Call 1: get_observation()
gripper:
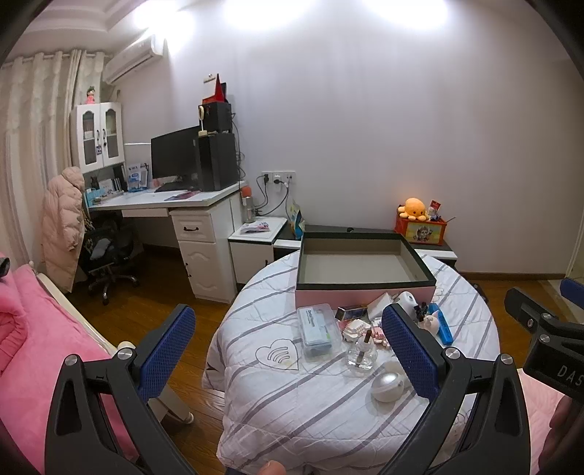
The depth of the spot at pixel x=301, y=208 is 5.3 ft.
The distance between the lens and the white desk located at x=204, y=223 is 4.0 ft.
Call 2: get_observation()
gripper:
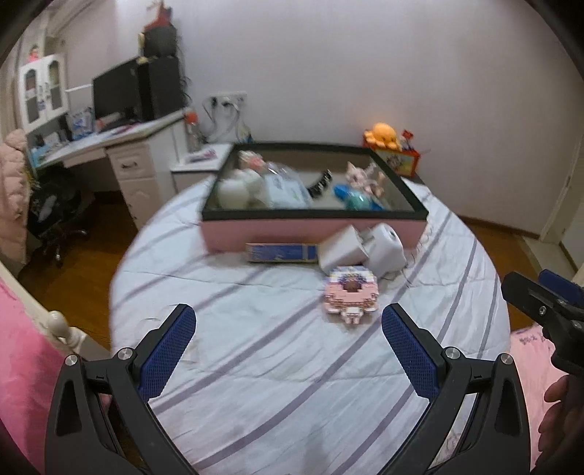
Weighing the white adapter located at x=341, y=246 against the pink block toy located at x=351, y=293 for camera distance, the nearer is the pink block toy.
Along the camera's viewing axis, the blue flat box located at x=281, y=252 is 0.8 ft out.
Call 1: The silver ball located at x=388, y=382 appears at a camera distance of 0.7 ft.
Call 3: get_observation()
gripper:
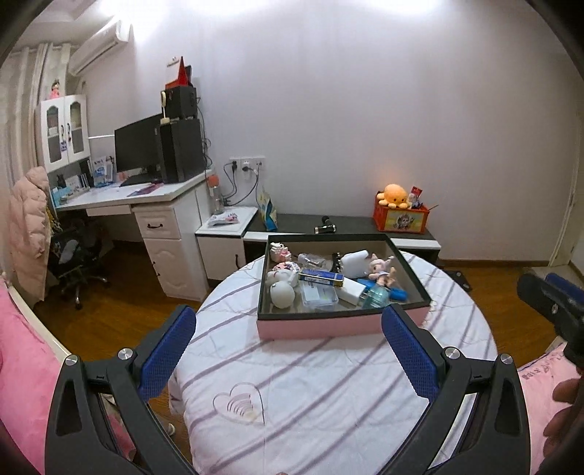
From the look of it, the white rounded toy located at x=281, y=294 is 1.2 ft from the camera.
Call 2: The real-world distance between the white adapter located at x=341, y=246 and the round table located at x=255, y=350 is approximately 0.4 ft.
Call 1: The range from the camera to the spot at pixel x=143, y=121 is 5.3 ft.
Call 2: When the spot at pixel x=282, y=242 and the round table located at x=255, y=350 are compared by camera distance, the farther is the spot at pixel x=282, y=242.
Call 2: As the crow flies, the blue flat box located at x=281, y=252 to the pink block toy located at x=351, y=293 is 0.3 ft.
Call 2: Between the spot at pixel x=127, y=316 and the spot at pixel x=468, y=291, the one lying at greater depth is the spot at pixel x=468, y=291.
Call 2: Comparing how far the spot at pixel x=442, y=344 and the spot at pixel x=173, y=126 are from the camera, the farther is the spot at pixel x=173, y=126.
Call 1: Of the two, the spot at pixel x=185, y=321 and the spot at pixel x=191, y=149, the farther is the spot at pixel x=191, y=149.
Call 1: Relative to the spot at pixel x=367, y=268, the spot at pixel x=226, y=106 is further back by 2.5 ft.
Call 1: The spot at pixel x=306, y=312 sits 1.2 ft from the camera.
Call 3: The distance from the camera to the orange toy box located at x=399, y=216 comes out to 4.0 ft.
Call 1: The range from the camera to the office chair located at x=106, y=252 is 4.5 ft.
